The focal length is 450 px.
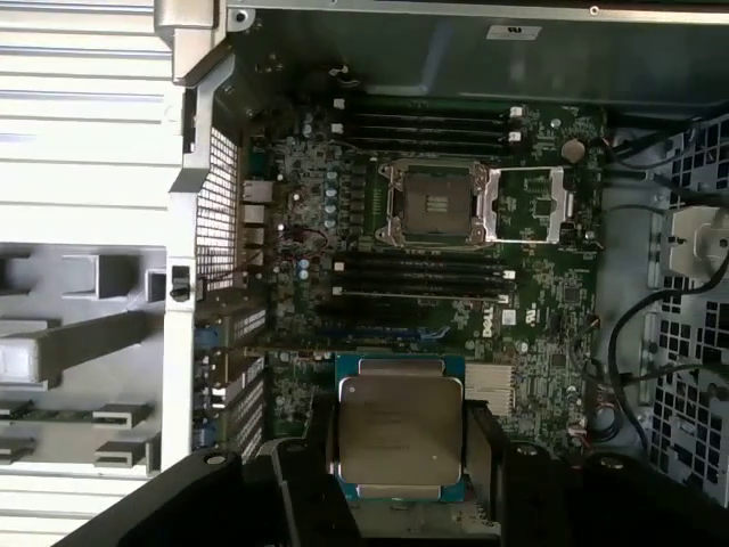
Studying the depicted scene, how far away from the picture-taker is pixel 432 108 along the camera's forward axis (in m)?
0.385

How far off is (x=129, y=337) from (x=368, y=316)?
214 millimetres

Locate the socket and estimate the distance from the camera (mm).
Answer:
(439,205), 388 mm

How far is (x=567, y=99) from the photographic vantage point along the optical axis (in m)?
0.379

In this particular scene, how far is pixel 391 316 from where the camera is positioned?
1.294 ft

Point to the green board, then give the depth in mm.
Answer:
(547,331), 395 mm

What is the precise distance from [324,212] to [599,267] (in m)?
0.253

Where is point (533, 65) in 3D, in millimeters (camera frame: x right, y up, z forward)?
(120, 153, 320)

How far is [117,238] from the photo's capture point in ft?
1.375

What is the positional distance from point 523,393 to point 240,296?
0.840ft

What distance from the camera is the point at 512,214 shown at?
39.0 cm

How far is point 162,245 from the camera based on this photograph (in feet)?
1.359

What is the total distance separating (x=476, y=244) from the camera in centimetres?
38.8

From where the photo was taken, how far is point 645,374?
1.230 ft

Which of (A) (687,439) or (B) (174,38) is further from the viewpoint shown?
(A) (687,439)

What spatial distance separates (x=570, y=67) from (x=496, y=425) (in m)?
0.287

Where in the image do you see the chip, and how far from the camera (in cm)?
(399, 427), 15.6 cm

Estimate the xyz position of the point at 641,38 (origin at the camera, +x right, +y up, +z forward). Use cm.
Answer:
(16.1, 14.1, 26.0)

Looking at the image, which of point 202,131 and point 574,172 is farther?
point 574,172

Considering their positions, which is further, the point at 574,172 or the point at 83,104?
the point at 83,104
